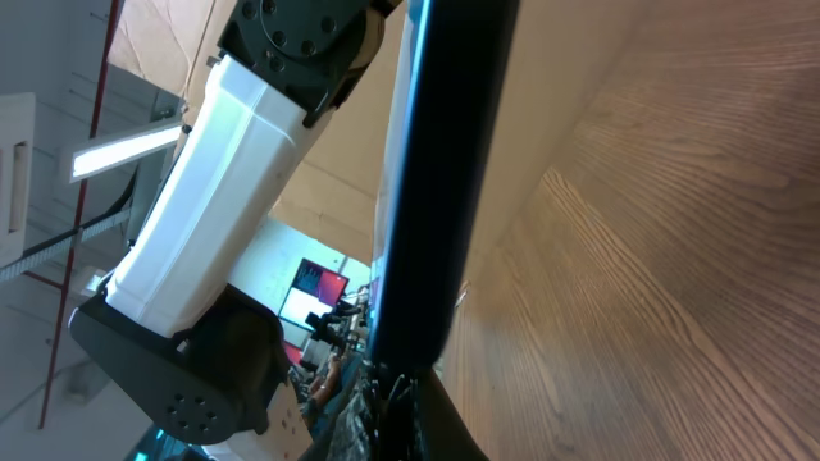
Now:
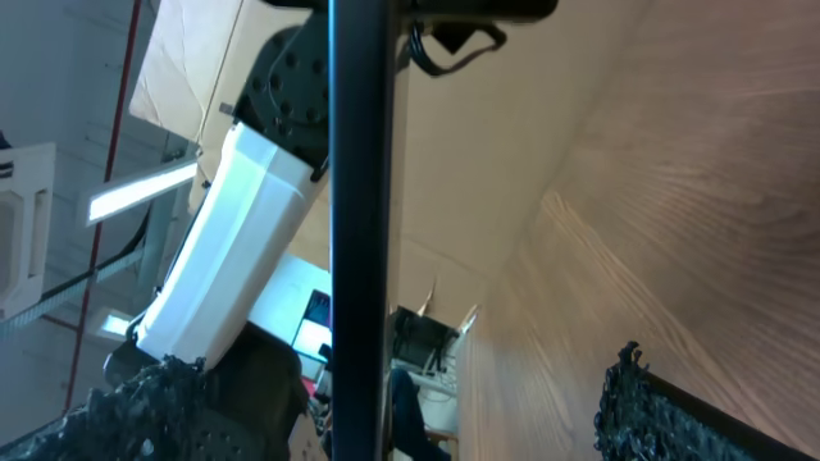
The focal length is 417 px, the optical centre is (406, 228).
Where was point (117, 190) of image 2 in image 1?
[102, 147]
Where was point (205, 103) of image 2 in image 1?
[191, 55]
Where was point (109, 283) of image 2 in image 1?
[95, 243]
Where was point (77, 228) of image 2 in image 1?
[60, 184]
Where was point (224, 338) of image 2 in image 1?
[196, 306]
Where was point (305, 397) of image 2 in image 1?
[286, 364]
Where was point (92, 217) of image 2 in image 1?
[77, 173]
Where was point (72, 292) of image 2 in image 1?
[56, 250]
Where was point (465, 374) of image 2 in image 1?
[452, 349]
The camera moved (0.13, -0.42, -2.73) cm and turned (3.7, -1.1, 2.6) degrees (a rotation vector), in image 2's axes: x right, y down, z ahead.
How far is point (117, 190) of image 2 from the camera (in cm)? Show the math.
In image 1: (102, 147)
Lens distortion: small
Corrected for the turn = (102, 147) rotated by (-3.7, 1.1, -2.6) degrees = (114, 189)
Disparity in x = 114 - 117 = -3 px, too small to triangulate
Estimated depth ≈ 247.1 cm
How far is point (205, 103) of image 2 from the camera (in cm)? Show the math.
In image 1: (191, 55)
Lens distortion: small
Corrected for the turn = (191, 55) rotated by (-3.7, 1.1, -2.6) degrees = (199, 97)
Disparity in x = 199 - 205 = -6 px, too small to triangulate
Estimated depth ≈ 78.9 cm
